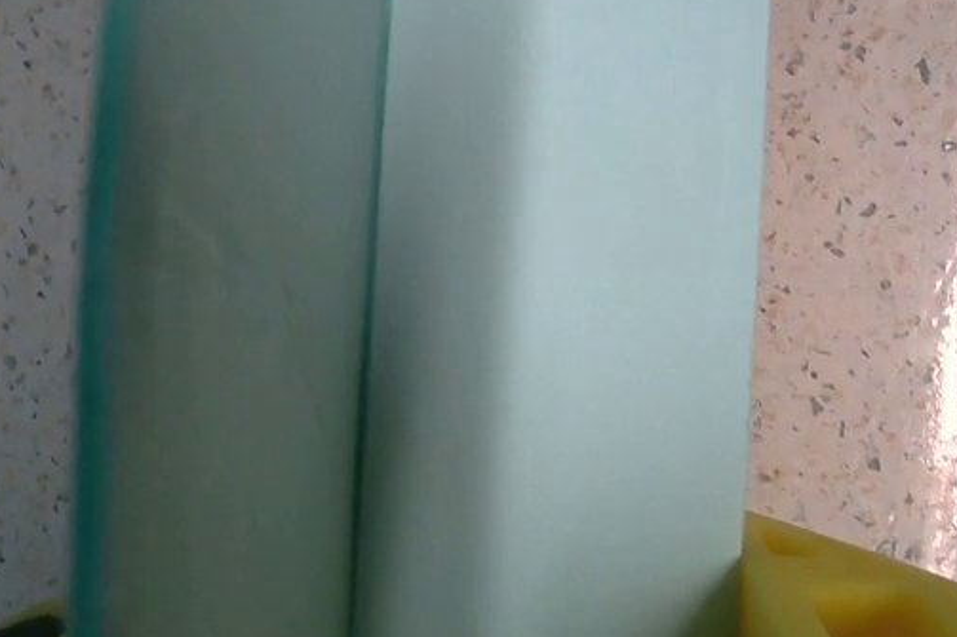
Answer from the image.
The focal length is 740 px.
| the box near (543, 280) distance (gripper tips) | 41 millimeters |
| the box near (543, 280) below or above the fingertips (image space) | above |
